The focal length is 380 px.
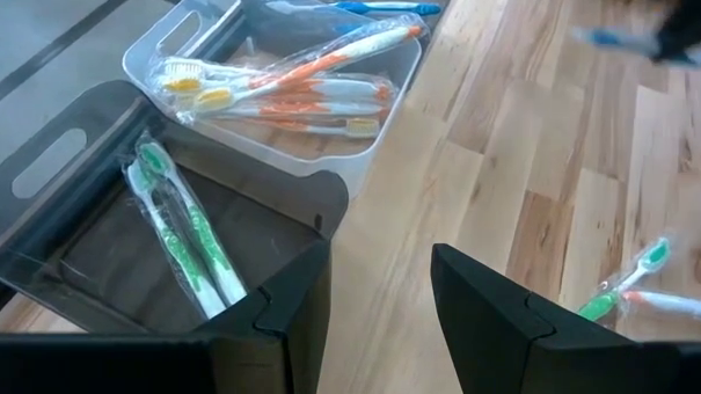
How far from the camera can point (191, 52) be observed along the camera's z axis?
0.322 meters

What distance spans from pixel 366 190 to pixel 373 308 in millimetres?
100

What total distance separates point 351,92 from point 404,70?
0.157ft

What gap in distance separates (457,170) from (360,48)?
0.136m

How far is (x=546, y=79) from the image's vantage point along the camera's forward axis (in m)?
0.405

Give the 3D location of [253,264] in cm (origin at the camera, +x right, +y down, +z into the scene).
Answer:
(-7.3, 5.1, 28.1)

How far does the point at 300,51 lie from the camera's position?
1.212 feet

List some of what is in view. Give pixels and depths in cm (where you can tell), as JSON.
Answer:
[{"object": "clear bin", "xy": [377, 104]}, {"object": "dark bin", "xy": [106, 197], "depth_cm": 29.1}]

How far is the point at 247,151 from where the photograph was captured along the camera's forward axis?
26.6 cm

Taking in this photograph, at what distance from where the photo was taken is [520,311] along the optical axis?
67 mm

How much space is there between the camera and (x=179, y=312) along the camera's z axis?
0.854ft

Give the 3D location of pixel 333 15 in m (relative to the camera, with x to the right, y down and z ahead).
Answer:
(-0.015, -0.153, 0.317)

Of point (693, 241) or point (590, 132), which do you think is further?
point (590, 132)

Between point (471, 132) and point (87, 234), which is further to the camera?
point (471, 132)

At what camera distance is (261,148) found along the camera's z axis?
0.867ft

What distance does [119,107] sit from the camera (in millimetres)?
269

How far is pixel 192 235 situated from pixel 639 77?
19.28 inches

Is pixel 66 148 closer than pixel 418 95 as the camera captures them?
Yes
